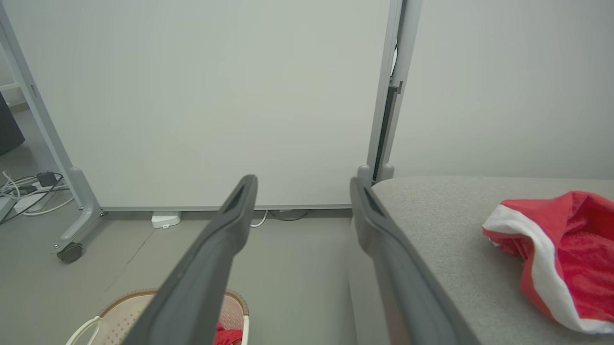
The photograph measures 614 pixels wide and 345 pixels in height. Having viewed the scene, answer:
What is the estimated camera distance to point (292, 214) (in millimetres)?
906

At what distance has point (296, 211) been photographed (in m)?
0.921

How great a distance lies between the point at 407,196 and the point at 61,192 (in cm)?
142.9

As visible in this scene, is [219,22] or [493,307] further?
[219,22]

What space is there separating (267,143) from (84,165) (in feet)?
1.969

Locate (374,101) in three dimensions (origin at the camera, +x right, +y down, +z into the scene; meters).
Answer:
(0.196, -0.196, 0.658)

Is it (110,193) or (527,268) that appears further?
(110,193)

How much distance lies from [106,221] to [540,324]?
1.180 metres

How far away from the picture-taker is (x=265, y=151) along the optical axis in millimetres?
724

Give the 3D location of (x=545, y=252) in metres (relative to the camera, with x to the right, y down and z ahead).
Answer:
(0.212, 0.073, 0.195)

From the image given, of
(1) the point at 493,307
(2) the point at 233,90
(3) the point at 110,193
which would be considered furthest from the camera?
(3) the point at 110,193

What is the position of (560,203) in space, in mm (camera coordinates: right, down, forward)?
(254, 33, 218)

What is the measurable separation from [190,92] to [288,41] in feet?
0.963

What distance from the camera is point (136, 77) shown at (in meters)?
0.603

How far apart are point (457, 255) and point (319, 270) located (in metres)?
0.463

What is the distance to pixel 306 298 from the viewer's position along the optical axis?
0.619 m

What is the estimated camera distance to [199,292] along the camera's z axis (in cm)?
6.0

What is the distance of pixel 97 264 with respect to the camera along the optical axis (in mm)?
688

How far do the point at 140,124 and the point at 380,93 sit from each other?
2.273 ft

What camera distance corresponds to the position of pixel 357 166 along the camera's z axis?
76.1 centimetres

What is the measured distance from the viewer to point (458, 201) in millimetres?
397

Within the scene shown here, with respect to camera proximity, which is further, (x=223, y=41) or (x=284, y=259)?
(x=284, y=259)

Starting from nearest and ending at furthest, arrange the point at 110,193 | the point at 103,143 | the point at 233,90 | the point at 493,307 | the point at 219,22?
the point at 493,307, the point at 219,22, the point at 233,90, the point at 103,143, the point at 110,193
